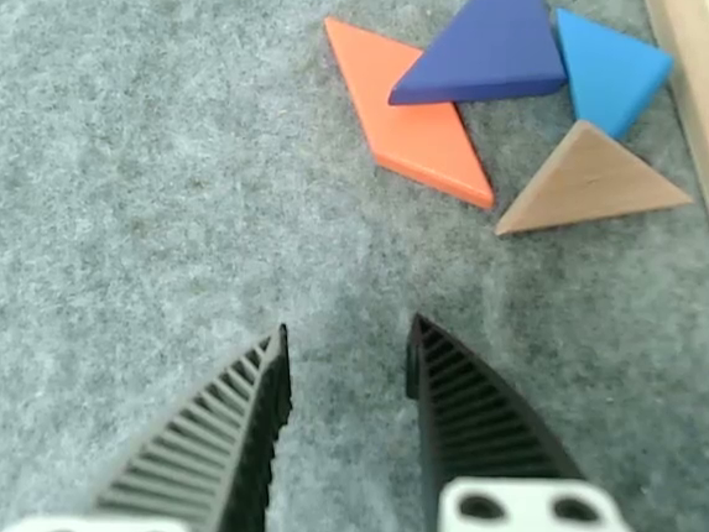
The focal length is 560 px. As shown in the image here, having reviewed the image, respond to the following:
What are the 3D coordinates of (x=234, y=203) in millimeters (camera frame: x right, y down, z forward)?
(-33, -17, 155)

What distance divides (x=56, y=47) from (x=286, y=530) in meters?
0.152

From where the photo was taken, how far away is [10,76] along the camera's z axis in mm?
166

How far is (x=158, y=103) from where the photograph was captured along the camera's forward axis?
161 mm

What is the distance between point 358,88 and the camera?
0.152 metres

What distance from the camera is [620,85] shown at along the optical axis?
142mm

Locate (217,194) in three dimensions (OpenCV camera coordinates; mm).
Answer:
(-38, -20, 155)

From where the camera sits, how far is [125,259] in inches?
6.07

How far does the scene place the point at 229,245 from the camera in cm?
15.3

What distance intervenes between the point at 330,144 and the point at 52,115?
0.273 feet

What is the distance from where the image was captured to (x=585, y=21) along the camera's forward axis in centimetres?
14.5

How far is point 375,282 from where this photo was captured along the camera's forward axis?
0.149 m

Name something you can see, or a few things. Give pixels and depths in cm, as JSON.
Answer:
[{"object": "light blue triangle", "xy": [606, 71], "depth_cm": 14.3}]

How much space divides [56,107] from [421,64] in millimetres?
107

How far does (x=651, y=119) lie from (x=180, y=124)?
0.128 metres
